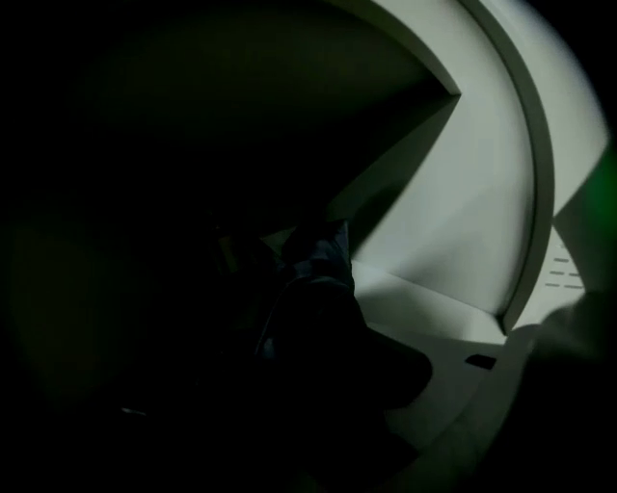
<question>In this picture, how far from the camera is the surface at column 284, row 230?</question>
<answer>371 millimetres</answer>
